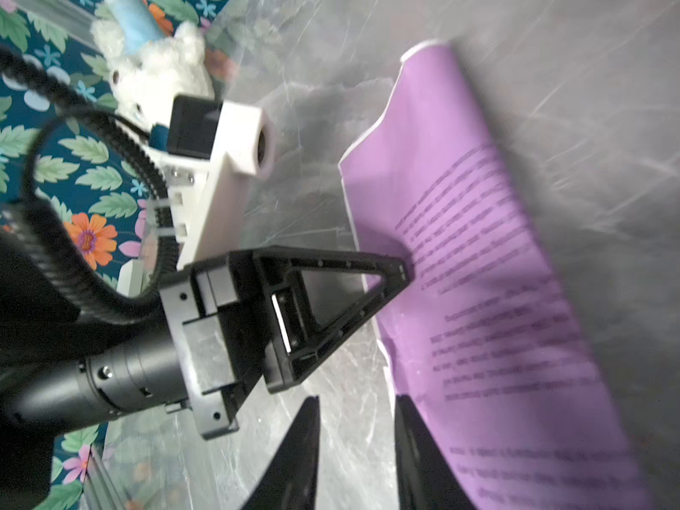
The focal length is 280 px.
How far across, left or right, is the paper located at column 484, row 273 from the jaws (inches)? right by 2.4
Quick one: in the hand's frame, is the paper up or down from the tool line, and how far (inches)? up by 0.8
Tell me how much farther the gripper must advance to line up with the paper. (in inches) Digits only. 1.9
